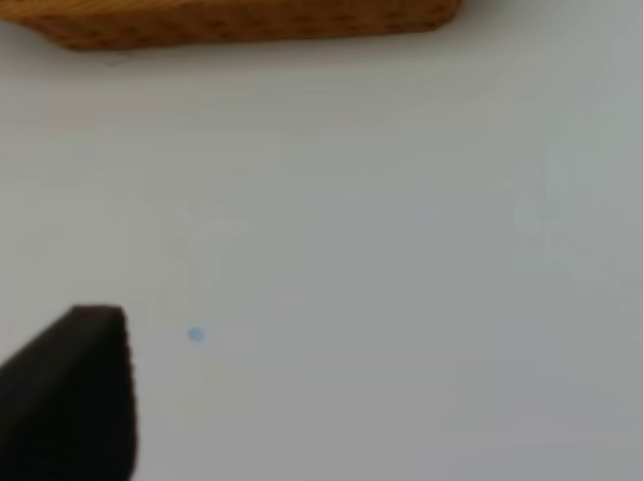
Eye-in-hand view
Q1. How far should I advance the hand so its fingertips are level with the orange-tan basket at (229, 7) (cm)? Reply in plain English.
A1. I'd say 39.2 centimeters.

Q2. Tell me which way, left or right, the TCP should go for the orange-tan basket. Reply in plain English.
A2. Looks like left.

